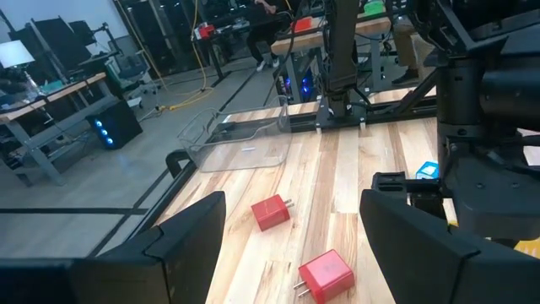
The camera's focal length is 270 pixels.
What's the distance from my viewpoint to the red block located at <271, 211>?
Answer: 46.6 cm
The red block located at <271, 211> — how wide is it in reality?
Answer: 5.6 cm
